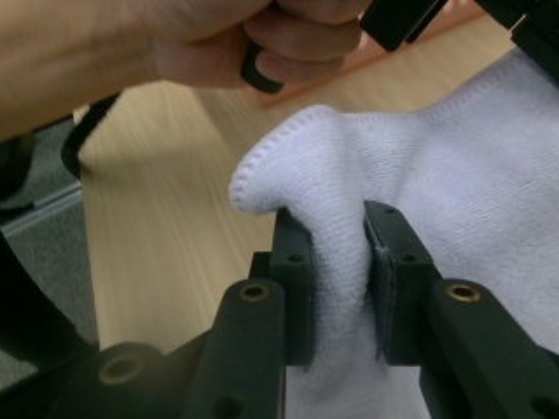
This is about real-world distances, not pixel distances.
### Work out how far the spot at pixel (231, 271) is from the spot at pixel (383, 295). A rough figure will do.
Roughly 14 cm.

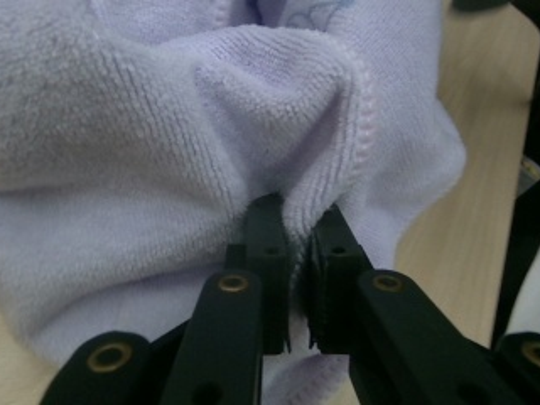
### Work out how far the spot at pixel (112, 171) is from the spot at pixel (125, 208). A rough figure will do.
Roughly 1 cm.

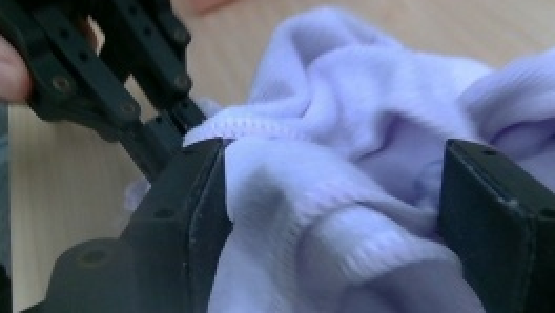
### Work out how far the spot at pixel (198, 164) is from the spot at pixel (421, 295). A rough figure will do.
Roughly 5 cm.

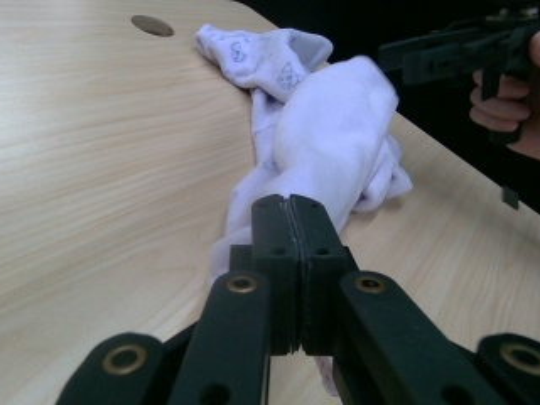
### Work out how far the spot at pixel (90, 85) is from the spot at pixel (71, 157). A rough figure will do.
Roughly 9 cm.

